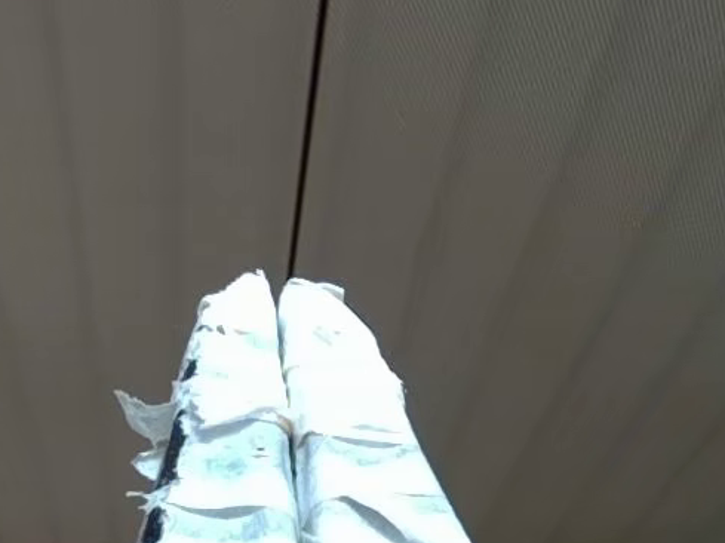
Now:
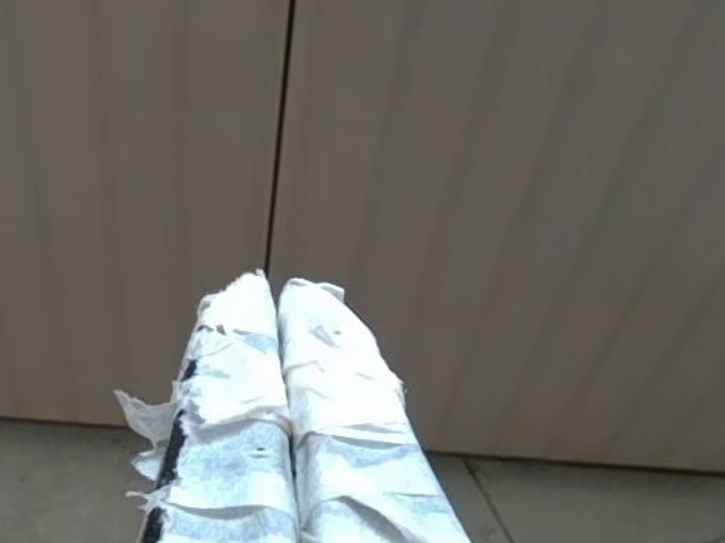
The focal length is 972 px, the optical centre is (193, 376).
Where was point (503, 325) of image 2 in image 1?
[538, 483]
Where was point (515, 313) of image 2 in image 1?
[552, 473]
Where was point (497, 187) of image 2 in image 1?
[539, 358]
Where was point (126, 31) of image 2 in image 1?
[108, 200]
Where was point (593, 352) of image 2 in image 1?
[639, 509]
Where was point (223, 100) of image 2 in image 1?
[222, 269]
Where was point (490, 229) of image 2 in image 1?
[528, 396]
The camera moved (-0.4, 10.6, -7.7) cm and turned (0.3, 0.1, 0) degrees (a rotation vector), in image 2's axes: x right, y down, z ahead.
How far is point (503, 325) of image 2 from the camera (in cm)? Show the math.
Same point in image 1: (538, 483)
Lens distortion: small
With the camera's turn undone = (538, 483) rotated by (-0.3, -0.1, 0) degrees = (536, 488)
Shift in y = 488 − 325 = 163 px
Pixels from centre = 488 − 376 = 112 px
Depth = (focal length × move down − pixels from centre × move ahead) ÷ shift = (972 × 10.6 − 112 × (-7.7)) ÷ 163 = (10303.2 − (-862.4)) ÷ 163 = 11165.6 ÷ 163 = 68.5 cm
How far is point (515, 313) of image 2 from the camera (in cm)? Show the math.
Same point in image 1: (552, 473)
Lens distortion: small
With the camera's turn undone = (552, 473) rotated by (-0.3, -0.1, 0) degrees = (550, 478)
Shift in y = 478 − 313 = 165 px
Pixels from centre = 478 − 376 = 102 px
Depth = (focal length × move down − pixels from centre × move ahead) ÷ shift = (972 × 10.6 − 102 × (-7.7)) ÷ 165 = (10303.2 − (-785.4)) ÷ 165 = 11088.6 ÷ 165 = 67.2 cm
